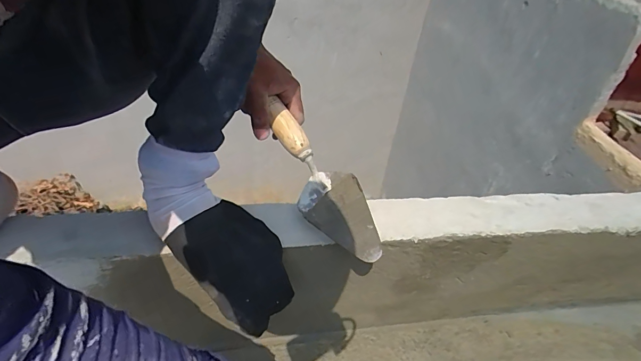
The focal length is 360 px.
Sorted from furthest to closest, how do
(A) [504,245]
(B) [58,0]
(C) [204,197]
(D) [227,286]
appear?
(A) [504,245]
(C) [204,197]
(D) [227,286]
(B) [58,0]

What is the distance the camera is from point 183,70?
32.5 cm

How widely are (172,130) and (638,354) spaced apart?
825 millimetres

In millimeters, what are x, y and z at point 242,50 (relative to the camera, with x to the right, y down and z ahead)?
(-74, -124, 340)

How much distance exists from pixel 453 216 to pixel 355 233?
0.592ft

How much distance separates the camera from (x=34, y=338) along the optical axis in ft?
0.72

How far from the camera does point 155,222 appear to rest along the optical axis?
1.416 feet

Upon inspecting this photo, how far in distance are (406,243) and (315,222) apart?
135 millimetres

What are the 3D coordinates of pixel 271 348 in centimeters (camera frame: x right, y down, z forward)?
(-8.2, 27.9, 59.2)

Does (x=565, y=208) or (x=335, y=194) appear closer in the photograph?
(x=335, y=194)

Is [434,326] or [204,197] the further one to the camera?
[434,326]

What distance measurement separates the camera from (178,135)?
36.7cm

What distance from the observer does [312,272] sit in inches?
19.47

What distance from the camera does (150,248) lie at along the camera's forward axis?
442mm

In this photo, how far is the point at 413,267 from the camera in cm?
53.7

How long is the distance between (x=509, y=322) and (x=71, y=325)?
673 mm

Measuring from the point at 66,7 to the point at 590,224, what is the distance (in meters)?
0.70

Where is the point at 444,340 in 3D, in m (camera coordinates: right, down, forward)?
(0.217, 0.279, 0.622)

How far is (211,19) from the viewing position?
29.9 cm

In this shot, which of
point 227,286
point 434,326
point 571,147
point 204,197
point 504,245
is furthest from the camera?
point 571,147

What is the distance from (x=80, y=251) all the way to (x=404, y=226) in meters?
0.42

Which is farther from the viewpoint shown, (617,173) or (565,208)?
(617,173)

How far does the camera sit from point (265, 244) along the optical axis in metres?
0.45
